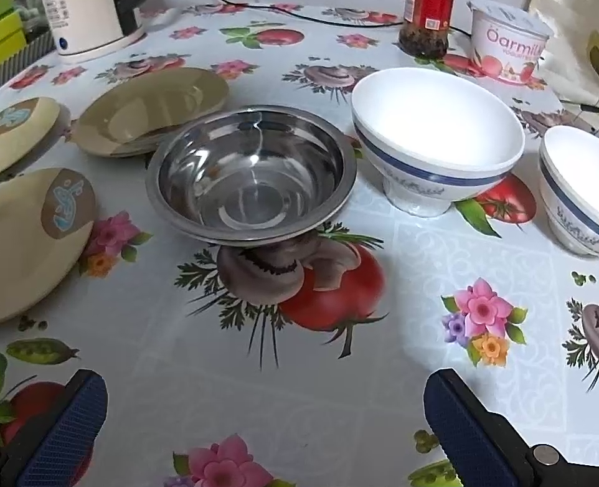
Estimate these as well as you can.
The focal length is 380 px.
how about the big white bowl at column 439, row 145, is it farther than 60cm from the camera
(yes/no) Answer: no
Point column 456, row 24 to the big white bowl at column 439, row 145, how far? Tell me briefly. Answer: ~51.5cm
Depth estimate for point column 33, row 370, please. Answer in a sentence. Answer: Point column 33, row 370 sits about 17.9cm away.
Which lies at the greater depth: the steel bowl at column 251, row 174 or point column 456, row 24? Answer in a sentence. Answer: I think point column 456, row 24.
